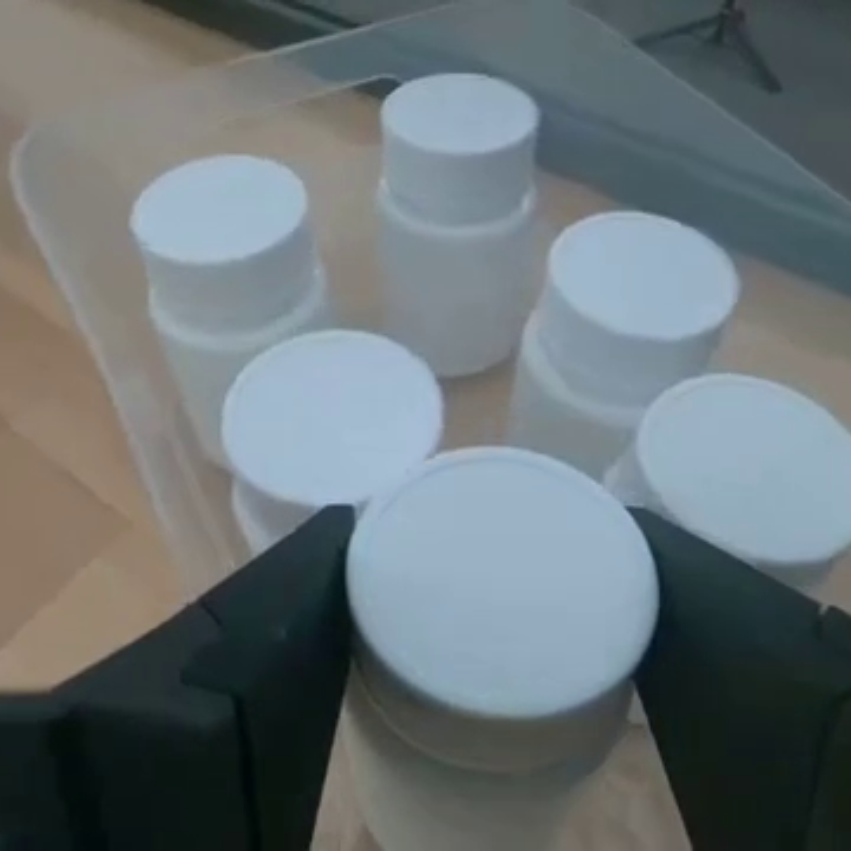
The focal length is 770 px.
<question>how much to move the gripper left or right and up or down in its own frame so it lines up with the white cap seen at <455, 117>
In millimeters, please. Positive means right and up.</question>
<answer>(-2, 60)</answer>
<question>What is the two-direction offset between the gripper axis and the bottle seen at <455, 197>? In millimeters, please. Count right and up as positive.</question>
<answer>(-2, 43)</answer>
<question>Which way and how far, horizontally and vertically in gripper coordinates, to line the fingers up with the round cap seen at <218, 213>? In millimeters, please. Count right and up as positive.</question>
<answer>(-51, 41)</answer>
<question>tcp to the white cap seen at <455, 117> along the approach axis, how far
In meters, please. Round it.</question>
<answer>0.09</answer>
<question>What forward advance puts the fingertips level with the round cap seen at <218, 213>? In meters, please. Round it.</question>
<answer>0.06</answer>
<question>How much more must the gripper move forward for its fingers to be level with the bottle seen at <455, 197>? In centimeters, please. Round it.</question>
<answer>8</answer>
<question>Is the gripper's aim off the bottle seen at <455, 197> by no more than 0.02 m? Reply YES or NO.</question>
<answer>NO</answer>
